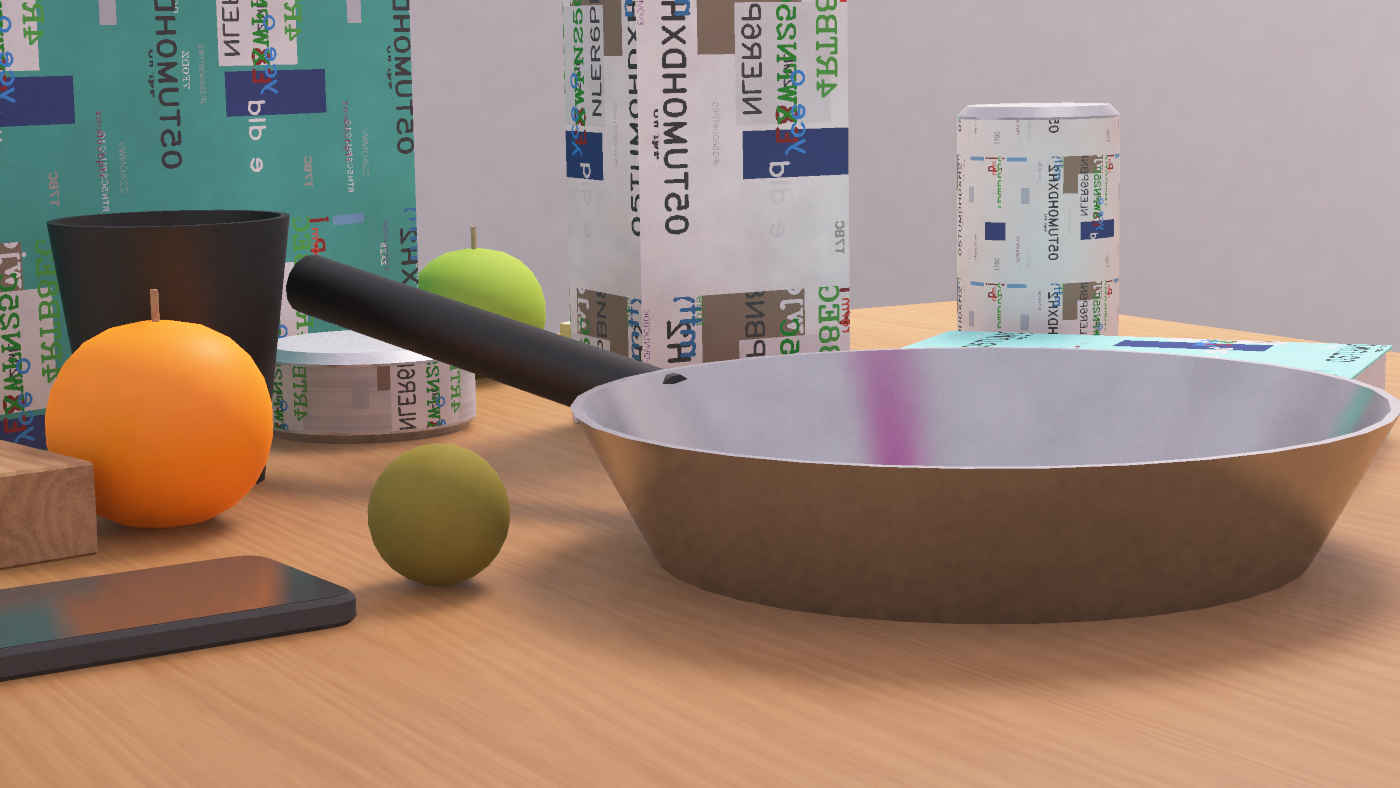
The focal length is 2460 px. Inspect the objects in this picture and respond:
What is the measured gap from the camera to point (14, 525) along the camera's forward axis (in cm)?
72.1

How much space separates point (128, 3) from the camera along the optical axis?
947mm

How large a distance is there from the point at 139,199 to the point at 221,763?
18.78 inches

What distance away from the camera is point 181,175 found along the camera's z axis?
0.97 metres

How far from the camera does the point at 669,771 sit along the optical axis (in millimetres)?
511

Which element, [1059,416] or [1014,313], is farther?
[1014,313]

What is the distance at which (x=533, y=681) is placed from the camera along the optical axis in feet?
1.92

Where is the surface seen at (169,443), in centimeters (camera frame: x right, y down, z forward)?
(-16.1, 1.5, 74.7)

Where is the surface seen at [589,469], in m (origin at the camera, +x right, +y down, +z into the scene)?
(-0.039, 0.027, 0.873)

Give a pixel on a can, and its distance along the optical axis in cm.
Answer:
[1038, 218], 97.6 cm

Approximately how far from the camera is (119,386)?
74.8 cm

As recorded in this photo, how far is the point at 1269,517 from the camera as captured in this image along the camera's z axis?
639 millimetres

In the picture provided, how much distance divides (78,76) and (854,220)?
3334 millimetres

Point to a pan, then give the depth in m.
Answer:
(932, 417), 0.828 m

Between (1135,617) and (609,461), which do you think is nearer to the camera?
(1135,617)

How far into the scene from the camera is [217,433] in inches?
29.69

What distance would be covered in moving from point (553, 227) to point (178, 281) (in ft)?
12.92

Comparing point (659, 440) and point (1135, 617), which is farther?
point (659, 440)

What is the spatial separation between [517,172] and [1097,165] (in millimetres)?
3863
